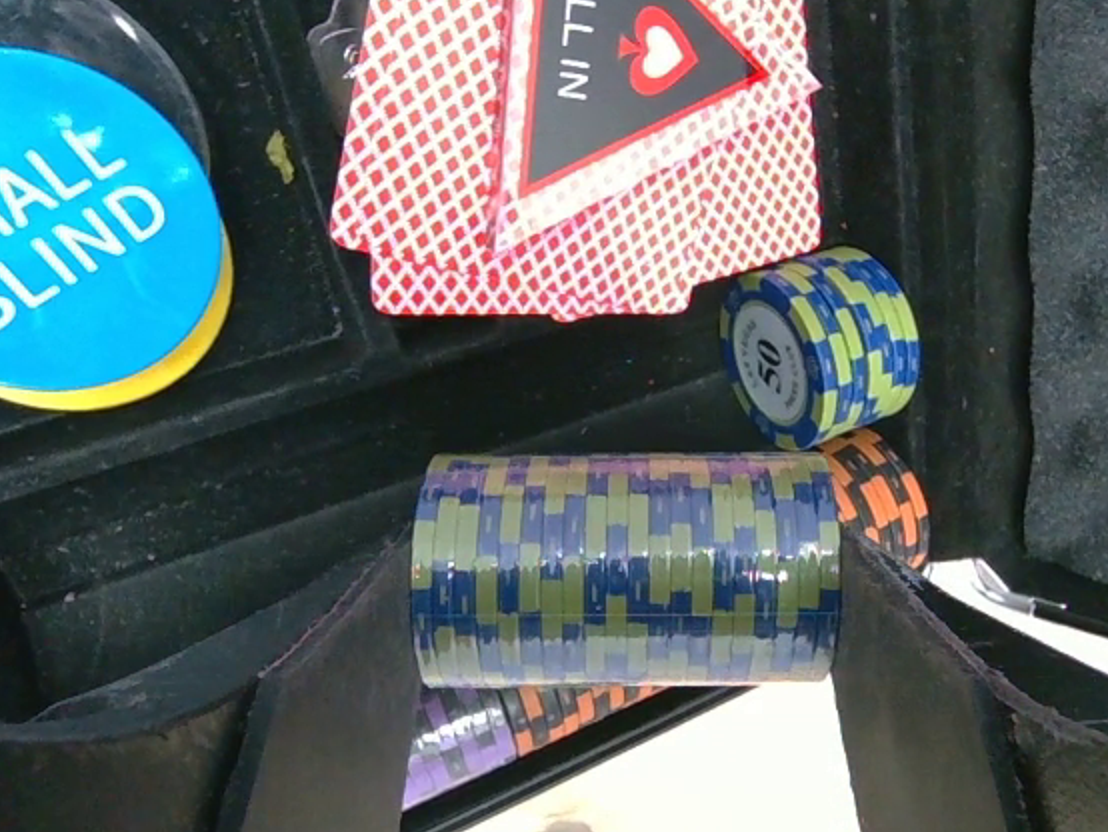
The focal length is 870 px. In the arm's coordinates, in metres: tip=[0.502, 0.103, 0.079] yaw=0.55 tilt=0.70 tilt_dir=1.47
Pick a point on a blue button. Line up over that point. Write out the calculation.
Blue button: at (17, 211)
Where the gripper would land: (624, 591)
Gap right in the image ~ -0.081 m
Gap up in the image ~ 0.063 m
Image right, in the arm's axes = (cos(yaw), sin(yaw)) = (cos(0.55), sin(0.55)) = (0.853, 0.523)
Image up, in the arm's axes = (-sin(yaw), cos(yaw)) = (-0.523, 0.853)
Move = gap right * image right + gap up * image up = -0.081 * (0.853, 0.523) + 0.063 * (-0.523, 0.853) = (-0.102, 0.011) m
New position = tip + move = (0.502, 0.103) + (-0.102, 0.011) = (0.400, 0.114) m
Distance to move = sqrt((-0.102)**2 + 0.011**2) = 0.103 m
Lined up to begin with (within 0.02 m)? 0.103 >= 0.02, so no
